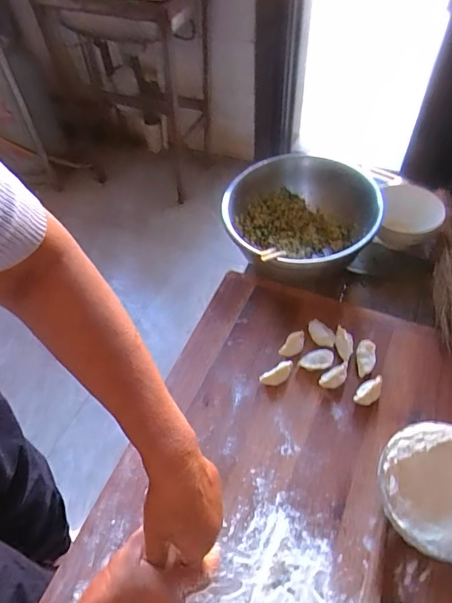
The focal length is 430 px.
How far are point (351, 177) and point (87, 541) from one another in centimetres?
72.3

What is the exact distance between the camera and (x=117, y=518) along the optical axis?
0.524 metres

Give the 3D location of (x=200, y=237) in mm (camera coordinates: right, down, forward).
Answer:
(-104, -257, 1721)

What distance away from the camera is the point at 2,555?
0.549m

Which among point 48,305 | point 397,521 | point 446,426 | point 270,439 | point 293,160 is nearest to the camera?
point 48,305

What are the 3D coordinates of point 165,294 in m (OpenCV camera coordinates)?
(-0.238, -0.027, 1.681)

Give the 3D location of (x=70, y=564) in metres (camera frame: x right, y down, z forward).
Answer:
(-0.181, 0.307, 0.493)

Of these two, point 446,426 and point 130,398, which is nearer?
point 130,398

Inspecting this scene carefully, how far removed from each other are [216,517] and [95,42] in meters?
1.701

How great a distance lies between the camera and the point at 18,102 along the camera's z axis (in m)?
1.627

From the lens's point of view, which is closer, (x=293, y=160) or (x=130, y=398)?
(x=130, y=398)

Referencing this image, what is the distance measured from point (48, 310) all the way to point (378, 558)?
455 millimetres

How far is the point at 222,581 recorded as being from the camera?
48.1cm

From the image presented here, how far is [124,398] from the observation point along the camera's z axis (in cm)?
35.3

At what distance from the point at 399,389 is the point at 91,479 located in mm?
921

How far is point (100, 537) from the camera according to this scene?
20.18 inches

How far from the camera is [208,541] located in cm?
37.7

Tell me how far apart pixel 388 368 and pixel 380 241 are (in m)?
0.285

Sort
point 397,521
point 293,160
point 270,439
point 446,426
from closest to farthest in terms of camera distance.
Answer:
point 397,521
point 446,426
point 270,439
point 293,160

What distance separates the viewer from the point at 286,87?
1951mm

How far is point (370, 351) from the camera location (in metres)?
0.635

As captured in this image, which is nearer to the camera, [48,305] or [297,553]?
[48,305]

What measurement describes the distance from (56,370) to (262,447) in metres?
0.989
